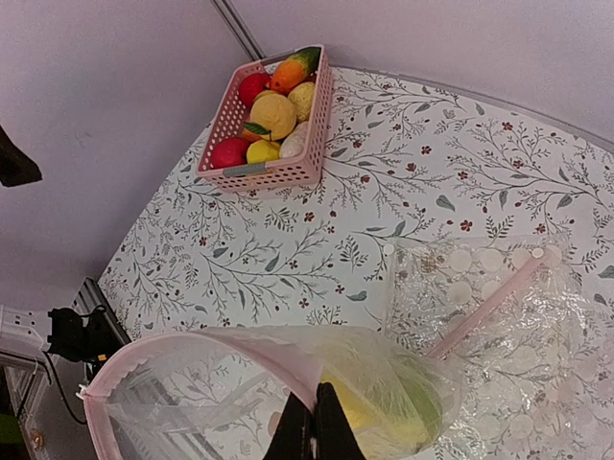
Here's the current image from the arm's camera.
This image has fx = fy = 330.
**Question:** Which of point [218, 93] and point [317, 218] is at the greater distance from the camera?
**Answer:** point [218, 93]

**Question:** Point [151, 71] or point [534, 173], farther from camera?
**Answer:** point [151, 71]

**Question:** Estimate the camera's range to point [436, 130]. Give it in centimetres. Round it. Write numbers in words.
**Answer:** forty-nine centimetres

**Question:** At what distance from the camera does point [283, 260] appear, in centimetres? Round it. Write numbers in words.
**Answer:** fifty centimetres

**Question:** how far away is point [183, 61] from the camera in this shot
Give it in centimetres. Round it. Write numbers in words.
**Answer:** sixty-seven centimetres

